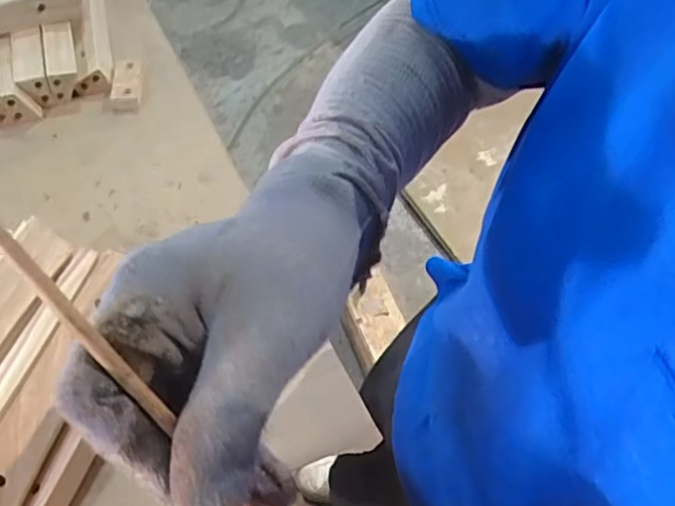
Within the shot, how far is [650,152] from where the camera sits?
209mm

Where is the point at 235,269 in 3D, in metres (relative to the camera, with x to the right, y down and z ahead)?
(-0.030, 0.005, 0.168)

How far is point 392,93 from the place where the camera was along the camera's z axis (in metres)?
0.28

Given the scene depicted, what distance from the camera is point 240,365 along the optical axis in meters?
0.15

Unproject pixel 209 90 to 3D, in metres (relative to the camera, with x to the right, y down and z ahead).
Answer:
(-0.409, -0.498, 1.857)

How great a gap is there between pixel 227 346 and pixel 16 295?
0.36 metres

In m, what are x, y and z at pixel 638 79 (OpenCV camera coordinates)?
(0.100, -0.056, 0.217)

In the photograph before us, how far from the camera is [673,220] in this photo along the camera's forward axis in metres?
0.20

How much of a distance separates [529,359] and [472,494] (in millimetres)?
105

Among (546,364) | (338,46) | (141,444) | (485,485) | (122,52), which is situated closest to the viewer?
(141,444)

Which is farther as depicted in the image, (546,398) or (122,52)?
(122,52)

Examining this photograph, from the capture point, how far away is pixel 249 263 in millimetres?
171

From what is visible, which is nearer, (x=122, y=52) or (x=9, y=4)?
(x=9, y=4)

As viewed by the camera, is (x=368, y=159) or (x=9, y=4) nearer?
(x=368, y=159)

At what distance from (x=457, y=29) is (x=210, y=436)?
23.1 cm

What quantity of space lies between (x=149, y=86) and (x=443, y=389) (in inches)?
21.49

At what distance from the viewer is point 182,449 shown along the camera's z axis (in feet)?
0.47

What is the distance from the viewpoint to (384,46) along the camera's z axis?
30.4 centimetres

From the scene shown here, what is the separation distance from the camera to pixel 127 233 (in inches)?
22.28

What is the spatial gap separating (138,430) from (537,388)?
164 mm

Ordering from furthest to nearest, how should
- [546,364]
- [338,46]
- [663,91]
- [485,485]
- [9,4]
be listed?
1. [338,46]
2. [9,4]
3. [485,485]
4. [546,364]
5. [663,91]

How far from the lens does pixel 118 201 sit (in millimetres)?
609
